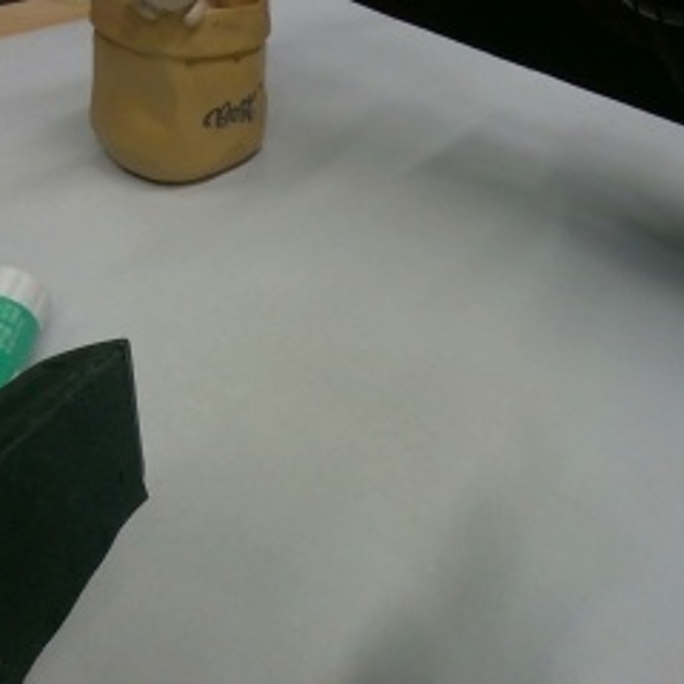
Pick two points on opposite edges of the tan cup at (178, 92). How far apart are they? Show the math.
Real size ≈ 7.6 cm
Opposite edges: (92, 92), (263, 92)
Size in pixels = 263 − 92 = 171 px
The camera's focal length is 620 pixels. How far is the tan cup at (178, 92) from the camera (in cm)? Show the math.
Distance from the camera = focal length × real size ÷ size in pixels = 620 × 7.6 ÷ 171 = 27.6 cm
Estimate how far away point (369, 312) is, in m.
0.251
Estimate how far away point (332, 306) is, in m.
0.249
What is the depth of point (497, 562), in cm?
18.0
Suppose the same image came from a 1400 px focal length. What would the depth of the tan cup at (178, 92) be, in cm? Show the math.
Distance from the camera = focal length × real size ÷ size in pixels = 1400 × 7.6 ÷ 171 = 62.2 cm
